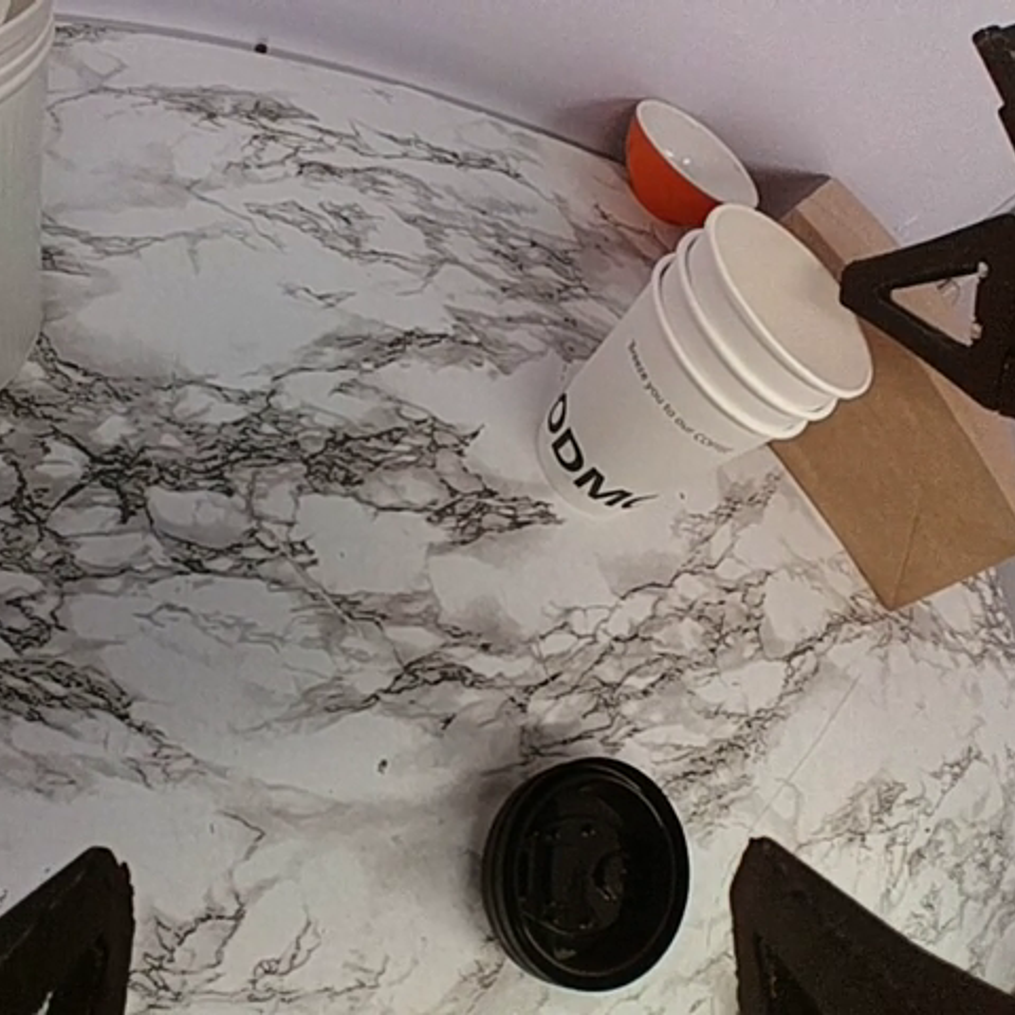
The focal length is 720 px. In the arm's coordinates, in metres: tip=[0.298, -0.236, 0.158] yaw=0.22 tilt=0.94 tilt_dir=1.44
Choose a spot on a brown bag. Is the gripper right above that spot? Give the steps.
Brown bag: at (910, 474)
Where the gripper would land: (242, 853)
Offset right in the image: about 0.370 m
Offset up in the image: about 0.189 m
Image right, in the arm's axes = (cos(yaw), sin(yaw)) = (cos(0.22), sin(0.22)) = (0.976, 0.218)
Image up, in the arm's axes = (-sin(yaw), cos(yaw)) = (-0.218, 0.976)
Move = offset right * image right + offset up * image up = 0.370 * (0.976, 0.218) + 0.189 * (-0.218, 0.976) = (0.320, 0.265) m
Goal = tip + move = (0.298, -0.236) + (0.320, 0.265) = (0.618, 0.029) m
Length of the move = sqrt(0.320^2 + 0.265^2) = 0.415 m
Lined up (within 0.02 m)? 0.415 >= 0.02, so no
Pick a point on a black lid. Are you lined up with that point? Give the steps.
Black lid: at (586, 846)
Where the gripper would land: (242, 853)
Offset right in the image: about 0.123 m
Offset up in the image: about 0.000 m
Image right, in the arm's axes = (cos(yaw), sin(yaw)) = (cos(0.22), sin(0.22)) = (0.976, 0.218)
Image up, in the arm's axes = (-sin(yaw), cos(yaw)) = (-0.218, 0.976)
Move = offset right * image right + offset up * image up = 0.123 * (0.976, 0.218) + 0.000 * (-0.218, 0.976) = (0.120, 0.027) m
Goal = tip + move = (0.298, -0.236) + (0.120, 0.027) = (0.418, -0.209) m
Length of the move = sqrt(0.120^2 + 0.027^2) = 0.123 m
Lined up (within 0.02 m)? 0.123 >= 0.02, so no
